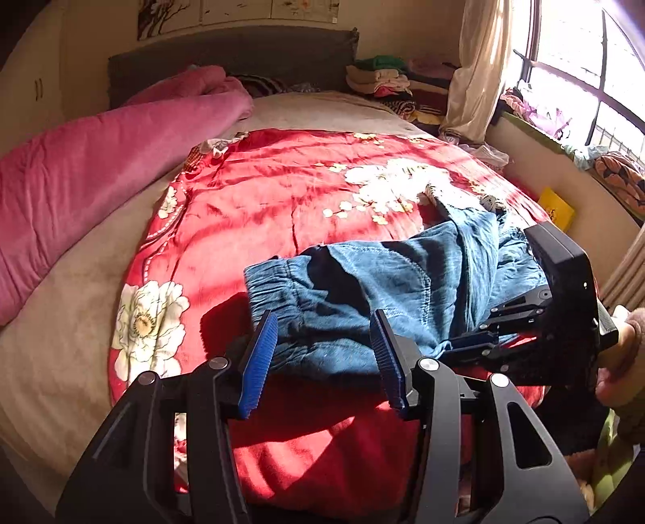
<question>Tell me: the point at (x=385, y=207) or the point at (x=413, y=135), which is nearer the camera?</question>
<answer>the point at (x=385, y=207)</answer>
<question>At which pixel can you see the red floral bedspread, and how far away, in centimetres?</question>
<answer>(x=258, y=202), 36.3 cm</answer>
